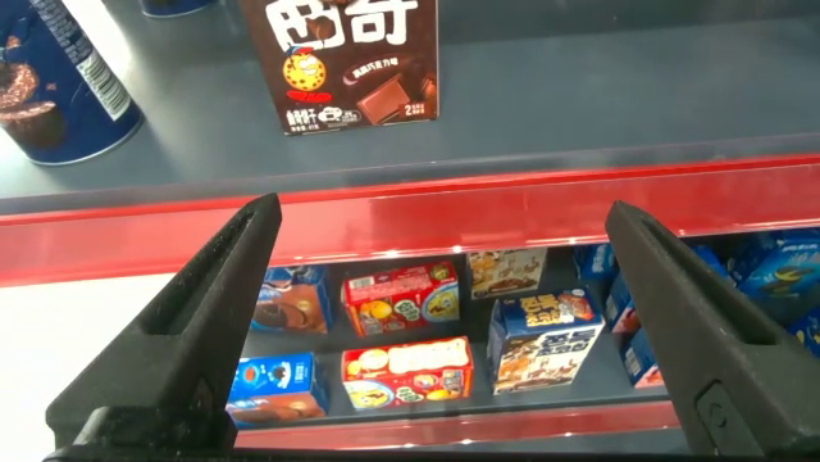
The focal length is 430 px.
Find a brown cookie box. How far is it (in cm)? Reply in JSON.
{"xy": [341, 64], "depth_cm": 22.2}
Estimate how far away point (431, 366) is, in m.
0.495
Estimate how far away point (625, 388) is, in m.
0.550
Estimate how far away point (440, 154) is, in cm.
23.6
